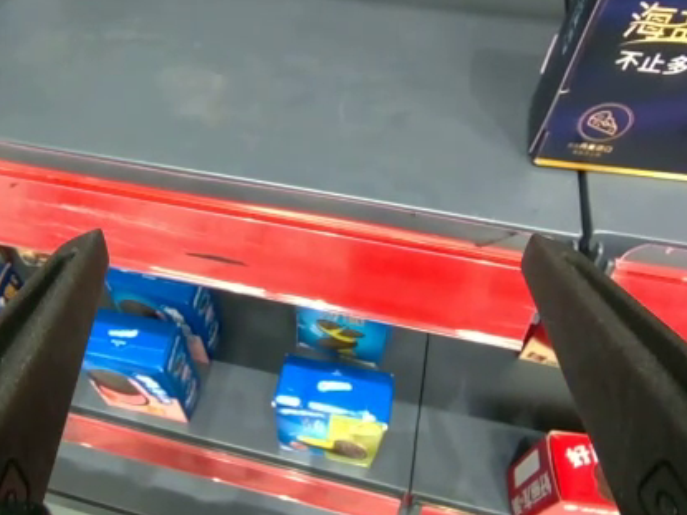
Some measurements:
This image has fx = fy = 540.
The point at x=363, y=471 has a depth from the camera of 56.7 centimetres.
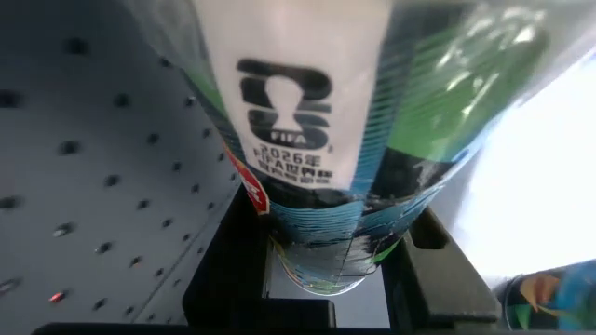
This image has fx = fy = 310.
The point at x=117, y=299 has a depth from the camera of 16.0 centimetres.
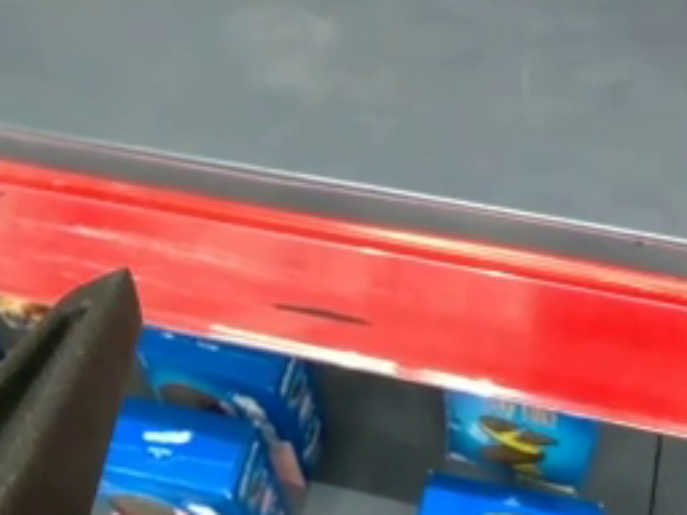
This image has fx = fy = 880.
The point at x=261, y=414 has a depth from the camera of 56.0 centimetres.
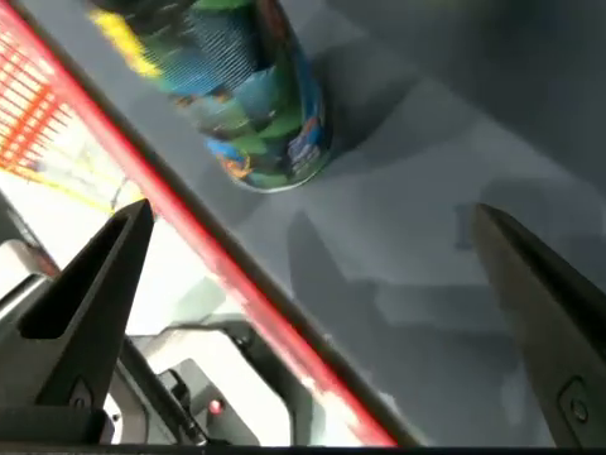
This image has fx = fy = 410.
The point at x=586, y=115 has a depth from the camera of 22.9 centimetres.
